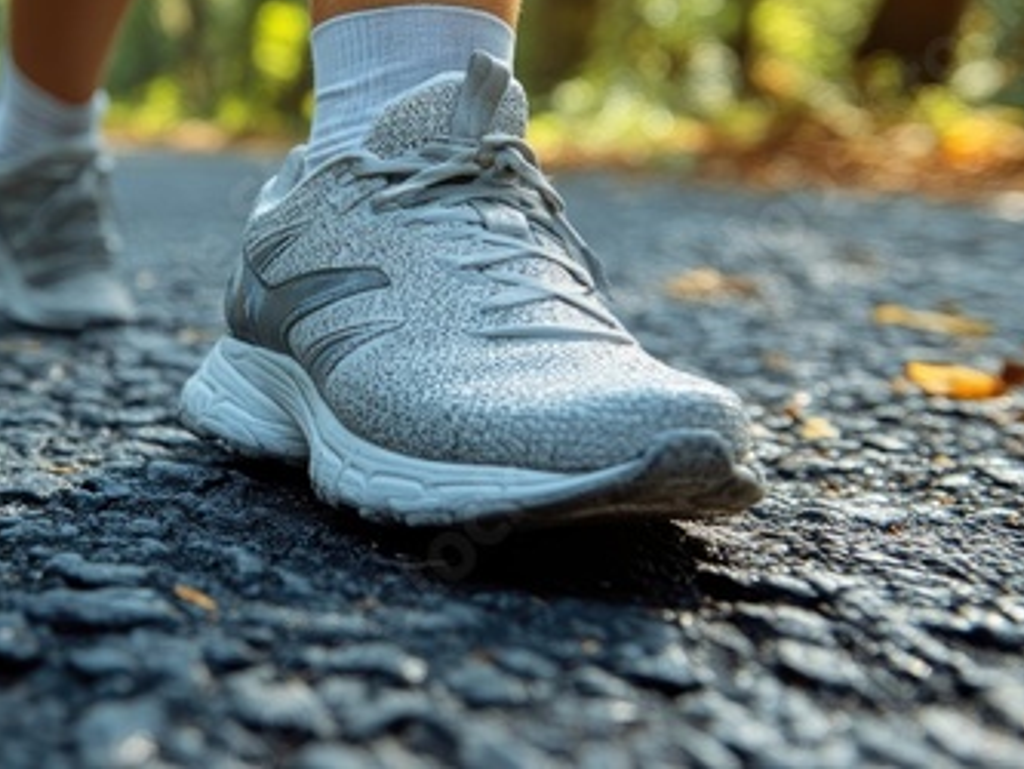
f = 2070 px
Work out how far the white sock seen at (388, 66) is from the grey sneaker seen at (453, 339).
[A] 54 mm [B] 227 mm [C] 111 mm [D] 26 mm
[C] 111 mm

